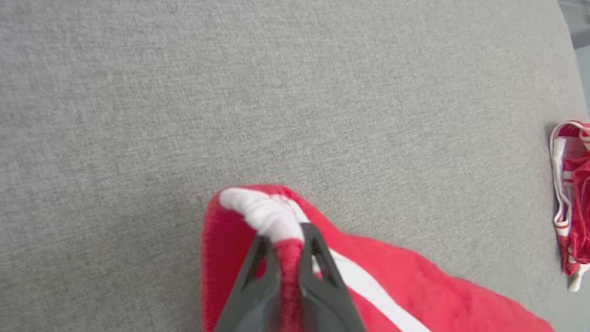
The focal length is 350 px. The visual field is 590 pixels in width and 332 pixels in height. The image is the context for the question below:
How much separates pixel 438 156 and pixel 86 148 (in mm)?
225

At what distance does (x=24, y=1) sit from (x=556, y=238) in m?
0.47

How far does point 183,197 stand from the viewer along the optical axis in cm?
15.4

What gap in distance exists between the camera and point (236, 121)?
0.581 ft

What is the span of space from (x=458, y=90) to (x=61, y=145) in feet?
0.92

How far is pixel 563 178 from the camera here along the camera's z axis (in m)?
0.37

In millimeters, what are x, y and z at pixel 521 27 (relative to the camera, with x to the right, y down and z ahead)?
(252, -153, 406)

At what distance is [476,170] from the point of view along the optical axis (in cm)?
29.0

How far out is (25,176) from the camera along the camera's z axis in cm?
12.7

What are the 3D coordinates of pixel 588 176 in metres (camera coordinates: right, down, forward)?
(0.288, 0.010, 0.340)

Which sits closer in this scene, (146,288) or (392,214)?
(146,288)

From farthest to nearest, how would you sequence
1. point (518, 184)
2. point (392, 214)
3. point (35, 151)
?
point (518, 184) → point (392, 214) → point (35, 151)

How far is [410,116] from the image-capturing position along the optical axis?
254 mm

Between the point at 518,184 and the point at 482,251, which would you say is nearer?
the point at 482,251

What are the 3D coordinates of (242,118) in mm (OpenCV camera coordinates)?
(-26, -23, 179)

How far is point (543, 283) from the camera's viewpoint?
1.118 ft

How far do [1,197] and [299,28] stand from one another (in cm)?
16.7

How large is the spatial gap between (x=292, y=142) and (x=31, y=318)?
13.5cm

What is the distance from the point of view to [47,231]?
0.13 meters

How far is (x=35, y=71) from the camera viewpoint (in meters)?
0.14

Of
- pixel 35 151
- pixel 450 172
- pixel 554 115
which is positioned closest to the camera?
pixel 35 151

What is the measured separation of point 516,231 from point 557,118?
178 mm

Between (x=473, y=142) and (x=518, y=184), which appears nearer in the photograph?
(x=473, y=142)
